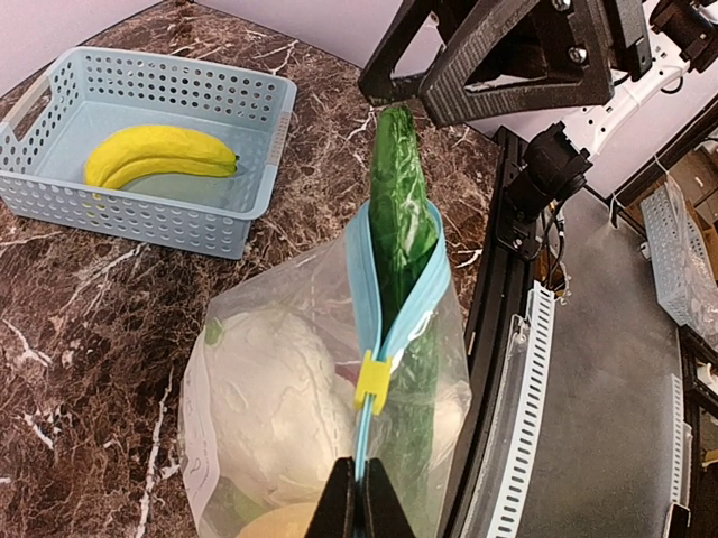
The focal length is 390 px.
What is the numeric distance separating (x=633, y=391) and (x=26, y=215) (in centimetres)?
81.0

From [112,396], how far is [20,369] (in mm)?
95

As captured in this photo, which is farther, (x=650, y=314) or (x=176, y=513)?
(x=650, y=314)

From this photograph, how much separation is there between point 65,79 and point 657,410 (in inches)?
37.50

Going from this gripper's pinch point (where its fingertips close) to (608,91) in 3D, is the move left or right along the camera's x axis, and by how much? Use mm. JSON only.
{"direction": "right", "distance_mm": 96}

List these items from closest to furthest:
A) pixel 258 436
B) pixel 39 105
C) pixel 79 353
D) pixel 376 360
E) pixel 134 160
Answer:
1. pixel 376 360
2. pixel 258 436
3. pixel 79 353
4. pixel 134 160
5. pixel 39 105

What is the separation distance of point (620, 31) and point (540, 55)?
42 mm

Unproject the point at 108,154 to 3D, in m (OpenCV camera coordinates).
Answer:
(-0.226, -0.109, 0.301)

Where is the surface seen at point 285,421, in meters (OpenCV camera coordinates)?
(-0.025, 0.060, 0.144)

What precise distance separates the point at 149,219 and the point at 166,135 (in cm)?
8.9

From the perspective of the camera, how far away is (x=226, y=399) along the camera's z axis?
6.08 inches

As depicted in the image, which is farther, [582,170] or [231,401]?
[582,170]

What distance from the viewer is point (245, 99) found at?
1.349 feet

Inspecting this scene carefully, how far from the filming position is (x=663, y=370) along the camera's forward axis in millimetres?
497

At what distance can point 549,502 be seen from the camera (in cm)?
33.0

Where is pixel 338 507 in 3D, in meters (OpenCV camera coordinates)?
(-0.002, 0.048, 0.068)

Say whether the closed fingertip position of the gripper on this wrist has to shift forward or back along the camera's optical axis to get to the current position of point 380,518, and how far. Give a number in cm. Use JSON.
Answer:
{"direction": "back", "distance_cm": 2.8}

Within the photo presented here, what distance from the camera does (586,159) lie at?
39.8cm

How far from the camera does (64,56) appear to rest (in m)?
0.314

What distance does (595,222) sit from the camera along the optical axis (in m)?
0.619

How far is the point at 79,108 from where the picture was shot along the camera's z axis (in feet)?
1.246

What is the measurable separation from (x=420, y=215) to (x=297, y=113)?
0.434 meters

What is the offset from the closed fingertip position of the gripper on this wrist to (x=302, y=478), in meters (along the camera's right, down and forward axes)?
(-0.021, 0.027, 0.042)

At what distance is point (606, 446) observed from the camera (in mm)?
387

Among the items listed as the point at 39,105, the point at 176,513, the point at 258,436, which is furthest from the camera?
the point at 39,105

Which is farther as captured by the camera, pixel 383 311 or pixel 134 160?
pixel 134 160

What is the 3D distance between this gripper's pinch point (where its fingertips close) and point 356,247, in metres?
0.068
